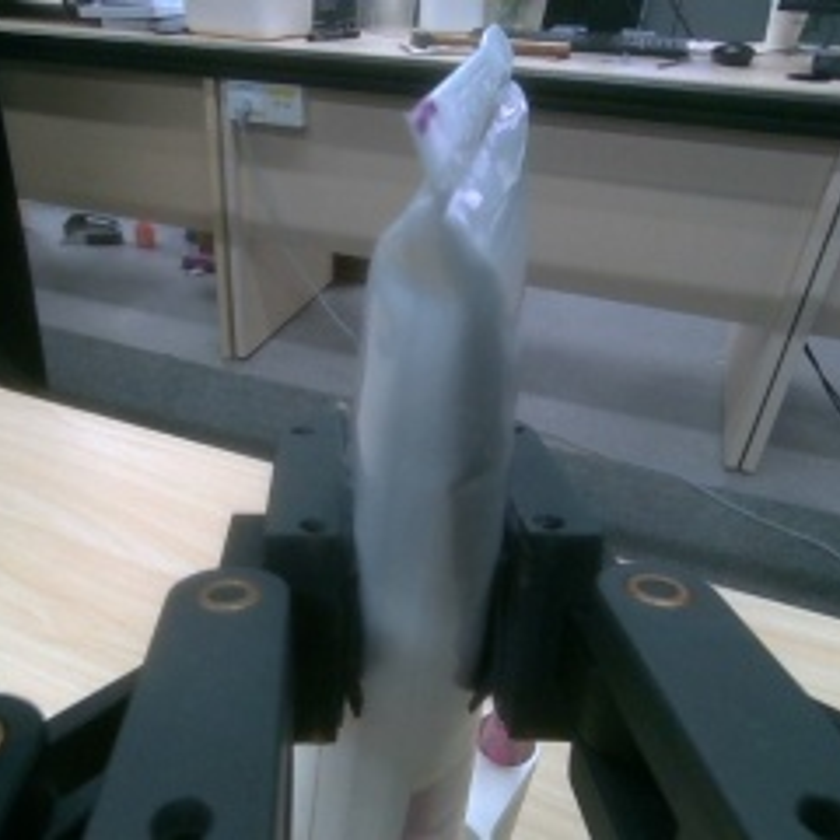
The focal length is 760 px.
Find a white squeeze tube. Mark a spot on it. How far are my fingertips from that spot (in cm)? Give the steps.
Where the fingertips would meet: at (392, 465), depth ≈ 11.2 cm
White squeeze tube: at (379, 782), depth ≈ 8.8 cm
Ahead = object depth - fingertip depth = 8.8 - 11.2 = -2.4 cm
Right of the fingertips ≈ -0.3 cm
Down from the fingertips ≈ 3.6 cm
Total distance = √(ahead² + right² + down²) = √((-2.4)² + (-0.3)² + 3.6²) = 4.3 cm
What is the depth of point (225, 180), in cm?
167.9
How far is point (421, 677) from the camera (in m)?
0.08
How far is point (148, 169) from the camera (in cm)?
176.1
